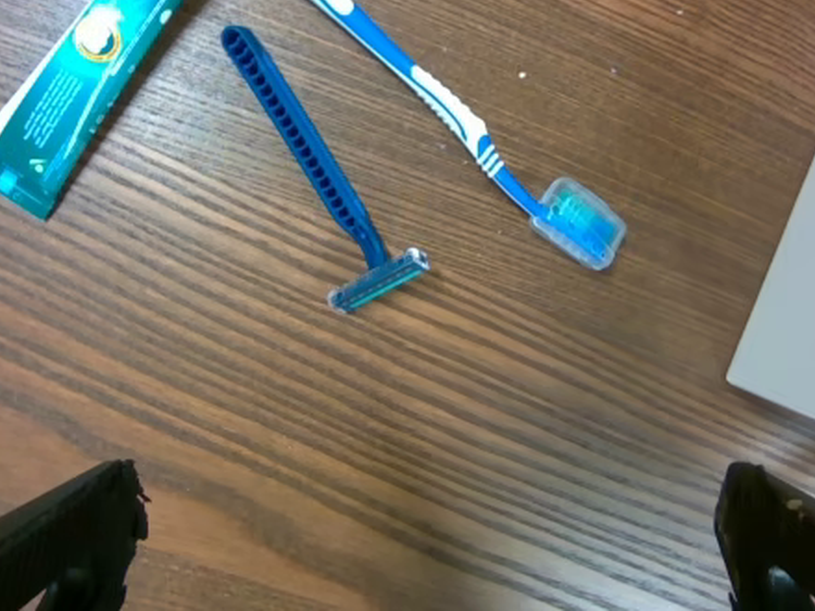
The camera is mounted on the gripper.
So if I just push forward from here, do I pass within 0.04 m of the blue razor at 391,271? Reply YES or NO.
YES
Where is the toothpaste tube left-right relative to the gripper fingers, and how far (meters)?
left 0.148 m
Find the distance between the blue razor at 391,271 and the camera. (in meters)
roughly 0.227 m
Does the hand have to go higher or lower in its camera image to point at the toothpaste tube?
up
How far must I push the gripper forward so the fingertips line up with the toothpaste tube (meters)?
roughly 0.141 m
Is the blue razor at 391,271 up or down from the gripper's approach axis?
down
